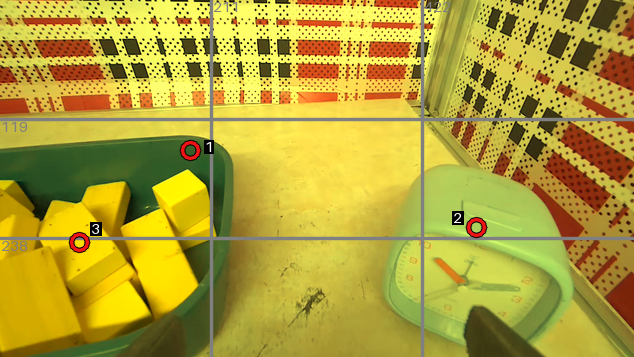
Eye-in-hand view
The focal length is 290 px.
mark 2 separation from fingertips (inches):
3.9
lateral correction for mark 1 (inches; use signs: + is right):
-4.4
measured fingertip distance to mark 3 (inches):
7.4
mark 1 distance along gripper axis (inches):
6.3
